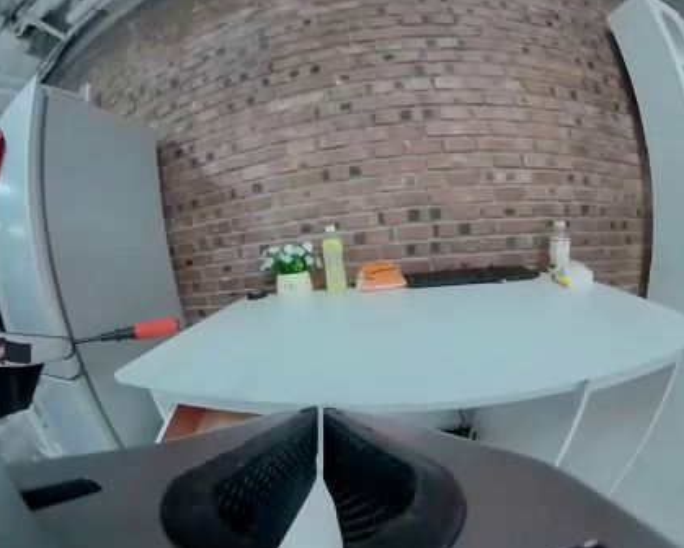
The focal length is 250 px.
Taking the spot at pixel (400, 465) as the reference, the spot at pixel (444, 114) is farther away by 0.701 m.
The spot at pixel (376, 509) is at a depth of 0.064 m.
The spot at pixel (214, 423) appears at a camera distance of 0.489 m.
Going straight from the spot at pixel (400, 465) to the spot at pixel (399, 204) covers 0.847 m.
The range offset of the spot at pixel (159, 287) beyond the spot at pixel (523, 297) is 0.242 m.
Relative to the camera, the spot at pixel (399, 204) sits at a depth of 0.834 m.
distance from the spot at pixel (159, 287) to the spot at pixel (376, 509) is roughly 1.029 m
